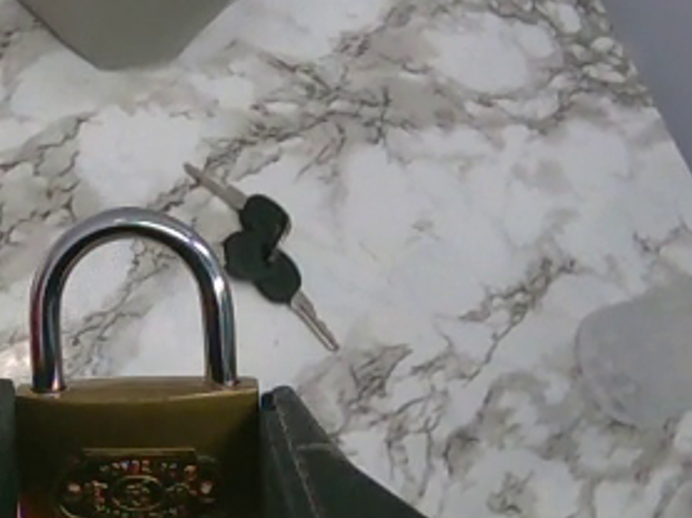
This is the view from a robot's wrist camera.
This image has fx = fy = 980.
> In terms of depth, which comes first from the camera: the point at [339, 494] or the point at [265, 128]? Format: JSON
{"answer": "point at [339, 494]"}
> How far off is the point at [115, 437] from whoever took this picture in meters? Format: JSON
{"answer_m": 0.138}
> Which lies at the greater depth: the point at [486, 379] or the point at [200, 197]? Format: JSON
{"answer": "point at [486, 379]"}
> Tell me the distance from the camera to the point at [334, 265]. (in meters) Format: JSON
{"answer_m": 0.451}
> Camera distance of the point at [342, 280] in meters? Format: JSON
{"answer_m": 0.450}
